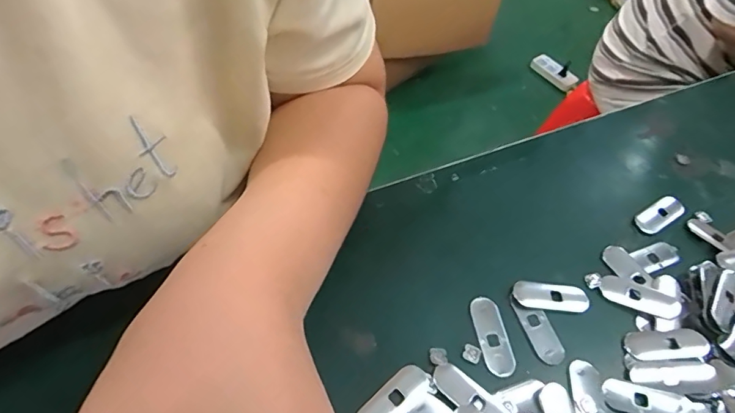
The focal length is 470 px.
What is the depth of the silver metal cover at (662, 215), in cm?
37.4
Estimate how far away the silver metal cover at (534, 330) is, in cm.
30.2
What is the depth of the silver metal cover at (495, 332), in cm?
29.4
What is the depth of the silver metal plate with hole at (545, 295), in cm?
31.5
